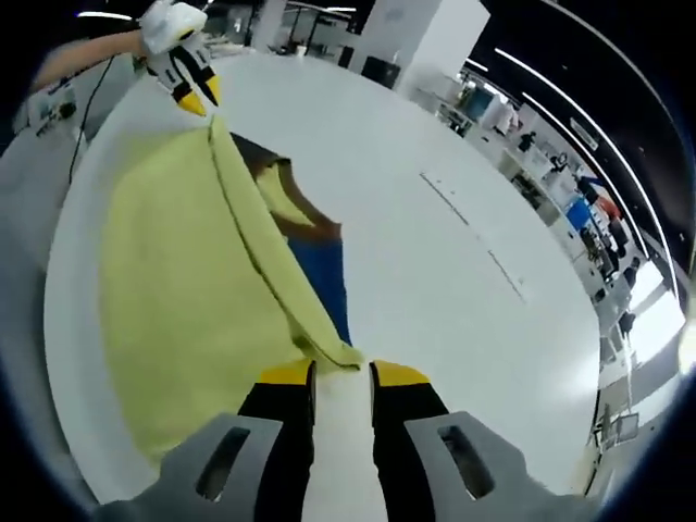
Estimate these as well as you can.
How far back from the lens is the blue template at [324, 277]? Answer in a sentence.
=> The camera is 185 mm from the blue template at [324, 277].
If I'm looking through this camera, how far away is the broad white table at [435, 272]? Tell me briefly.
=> Maybe 242 mm.
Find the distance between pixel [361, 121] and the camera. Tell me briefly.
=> Looks like 450 mm.
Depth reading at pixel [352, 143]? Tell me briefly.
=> Roughly 364 mm from the viewpoint.
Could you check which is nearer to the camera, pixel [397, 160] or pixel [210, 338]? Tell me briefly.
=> Pixel [210, 338], by the look of it.
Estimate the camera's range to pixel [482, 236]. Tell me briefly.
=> Estimated at 332 mm.
